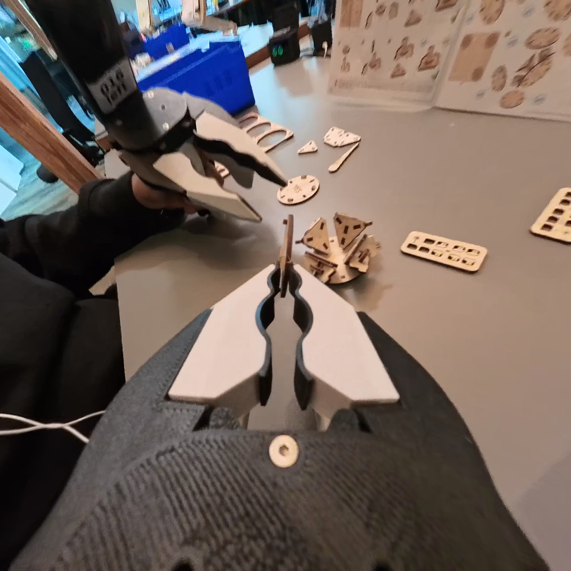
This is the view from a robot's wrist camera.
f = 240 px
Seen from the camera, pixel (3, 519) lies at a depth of 16 centimeters.
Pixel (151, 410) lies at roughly 6 centimeters from the camera.
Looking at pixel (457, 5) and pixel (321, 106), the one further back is pixel (321, 106).
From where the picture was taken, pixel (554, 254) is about 16 centimeters away.
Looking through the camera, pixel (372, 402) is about 6 centimeters away.
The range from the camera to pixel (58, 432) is 19 centimeters.
